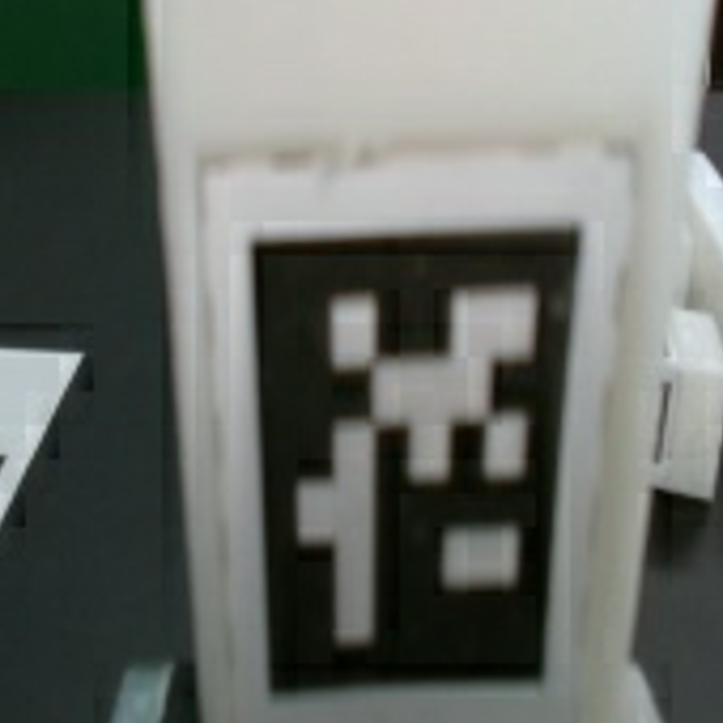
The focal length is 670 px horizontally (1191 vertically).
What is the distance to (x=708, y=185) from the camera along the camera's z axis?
33.6 cm

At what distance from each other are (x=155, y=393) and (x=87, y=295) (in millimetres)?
79

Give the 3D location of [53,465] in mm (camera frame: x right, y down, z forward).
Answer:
(-130, 25, 279)

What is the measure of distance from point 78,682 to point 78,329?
0.487 feet

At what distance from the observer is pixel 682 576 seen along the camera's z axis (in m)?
0.241

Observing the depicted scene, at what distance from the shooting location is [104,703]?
8.37 inches

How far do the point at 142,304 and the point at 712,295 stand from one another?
0.906 ft

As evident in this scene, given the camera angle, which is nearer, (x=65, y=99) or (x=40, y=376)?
(x=40, y=376)

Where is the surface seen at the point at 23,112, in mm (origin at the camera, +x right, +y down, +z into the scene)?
(-268, -111, 524)

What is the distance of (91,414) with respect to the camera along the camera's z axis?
0.298 m

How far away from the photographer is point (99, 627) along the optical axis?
9.06 inches

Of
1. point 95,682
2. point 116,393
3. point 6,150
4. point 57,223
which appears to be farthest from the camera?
point 6,150

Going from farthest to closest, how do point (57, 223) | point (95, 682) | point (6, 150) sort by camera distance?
point (6, 150) → point (57, 223) → point (95, 682)

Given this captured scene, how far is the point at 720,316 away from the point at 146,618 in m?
0.248

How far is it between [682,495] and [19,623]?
245 millimetres

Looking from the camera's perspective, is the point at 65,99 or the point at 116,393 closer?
the point at 116,393

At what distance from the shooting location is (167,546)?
0.251 metres

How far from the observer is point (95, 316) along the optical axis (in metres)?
0.345

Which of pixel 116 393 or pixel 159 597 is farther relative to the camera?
pixel 116 393

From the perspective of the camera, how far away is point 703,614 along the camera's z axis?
23.0 cm

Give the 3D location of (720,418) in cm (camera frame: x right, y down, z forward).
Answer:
(13.2, 1.2, 25.4)

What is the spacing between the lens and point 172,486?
0.271m
